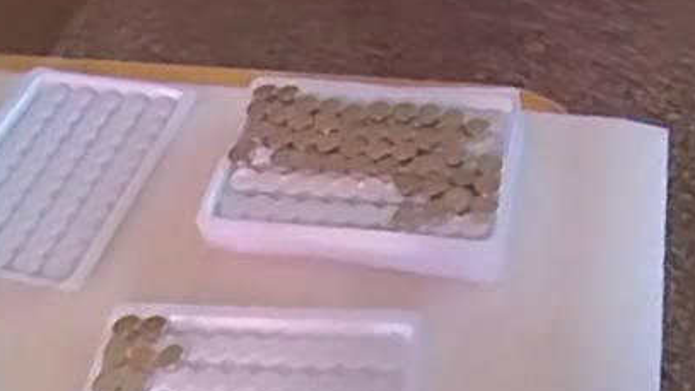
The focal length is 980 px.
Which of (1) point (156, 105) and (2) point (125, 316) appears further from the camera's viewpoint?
(1) point (156, 105)

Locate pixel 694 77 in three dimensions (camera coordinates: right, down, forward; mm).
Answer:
(551, -187, 1539)

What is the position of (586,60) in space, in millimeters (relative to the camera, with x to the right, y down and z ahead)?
(394, -222, 1598)

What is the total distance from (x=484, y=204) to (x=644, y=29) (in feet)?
4.344

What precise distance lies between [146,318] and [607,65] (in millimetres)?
1309

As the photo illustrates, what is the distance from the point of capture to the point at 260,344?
0.394 meters

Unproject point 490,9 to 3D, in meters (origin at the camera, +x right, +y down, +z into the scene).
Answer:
(0.252, -0.327, 1.704)

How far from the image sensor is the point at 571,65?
1582 millimetres

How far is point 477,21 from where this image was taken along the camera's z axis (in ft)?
5.485

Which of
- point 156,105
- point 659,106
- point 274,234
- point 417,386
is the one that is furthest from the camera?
point 659,106

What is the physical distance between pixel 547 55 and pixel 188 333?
1308 mm

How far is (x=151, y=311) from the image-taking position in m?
0.404

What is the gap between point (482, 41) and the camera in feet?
5.362

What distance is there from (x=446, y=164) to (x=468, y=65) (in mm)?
1217

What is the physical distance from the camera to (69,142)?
0.486 meters

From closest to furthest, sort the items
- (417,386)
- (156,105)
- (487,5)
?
(417,386), (156,105), (487,5)

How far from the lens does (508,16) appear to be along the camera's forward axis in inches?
66.69

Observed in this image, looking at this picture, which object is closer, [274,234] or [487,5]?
[274,234]

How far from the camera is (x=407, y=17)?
169.8 cm

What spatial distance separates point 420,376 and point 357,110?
0.435ft

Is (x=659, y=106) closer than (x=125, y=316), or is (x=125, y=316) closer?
(x=125, y=316)

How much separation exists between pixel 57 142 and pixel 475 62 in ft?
3.900

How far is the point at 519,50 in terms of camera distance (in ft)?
5.325
